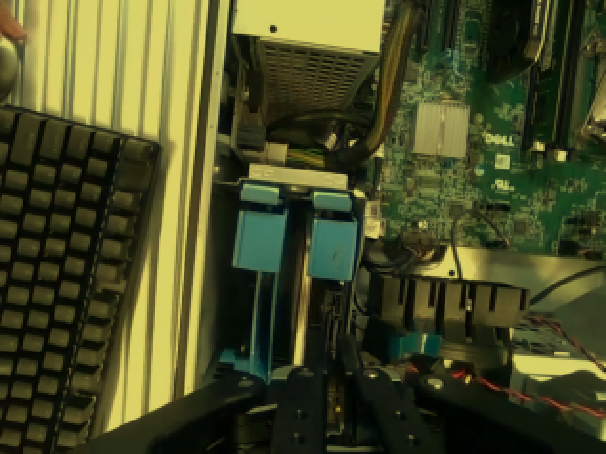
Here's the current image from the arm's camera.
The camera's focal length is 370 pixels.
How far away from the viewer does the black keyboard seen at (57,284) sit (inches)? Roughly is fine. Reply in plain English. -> As far as I can tell, the black keyboard seen at (57,284) is 11 inches from the camera.
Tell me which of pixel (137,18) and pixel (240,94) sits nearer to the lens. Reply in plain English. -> Weighing pixel (137,18) against pixel (240,94) for camera distance, the nearer is pixel (240,94).
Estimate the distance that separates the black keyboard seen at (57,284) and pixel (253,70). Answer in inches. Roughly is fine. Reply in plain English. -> The distance from the black keyboard seen at (57,284) to pixel (253,70) is 9 inches.
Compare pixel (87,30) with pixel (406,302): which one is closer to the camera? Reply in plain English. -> Of the two, pixel (87,30) and pixel (406,302), the one nearest the camera is pixel (406,302).
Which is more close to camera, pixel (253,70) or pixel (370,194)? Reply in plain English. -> Of pixel (253,70) and pixel (370,194), the one in front from the camera's view is pixel (253,70).
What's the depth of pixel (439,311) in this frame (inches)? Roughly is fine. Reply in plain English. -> The camera is separated from pixel (439,311) by 10 inches.
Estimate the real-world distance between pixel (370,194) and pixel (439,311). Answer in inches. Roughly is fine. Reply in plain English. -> The direct distance between pixel (370,194) and pixel (439,311) works out to 4 inches.
